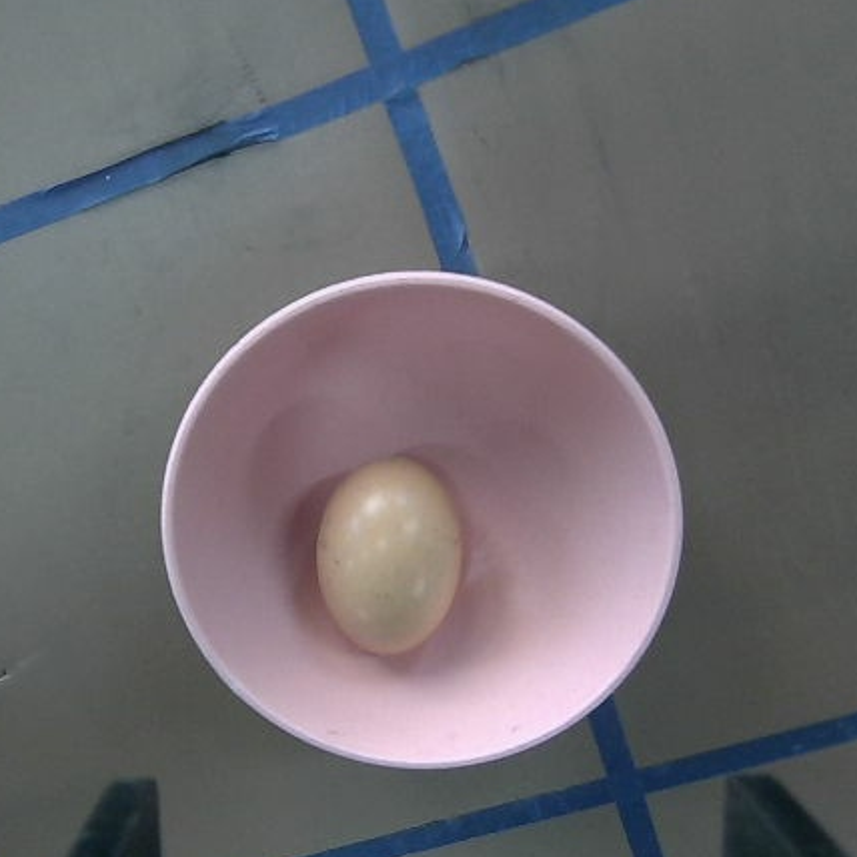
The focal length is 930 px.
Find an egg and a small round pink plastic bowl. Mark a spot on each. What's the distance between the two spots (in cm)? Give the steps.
Egg: pixel (391, 555), depth ≈ 26.2 cm
Small round pink plastic bowl: pixel (459, 373), depth ≈ 27.4 cm
Difference in the image plane ≈ 5.6 cm
Depth difference = 27.4 - 26.2 = 1.2 cm
Total distance = sqrt(difference in the image plane^2 + depth difference^2) = sqrt(5.6^2 + 1.2^2) = 5.7 cm
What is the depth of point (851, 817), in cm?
31.0
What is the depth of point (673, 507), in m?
0.23
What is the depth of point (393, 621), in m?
0.27
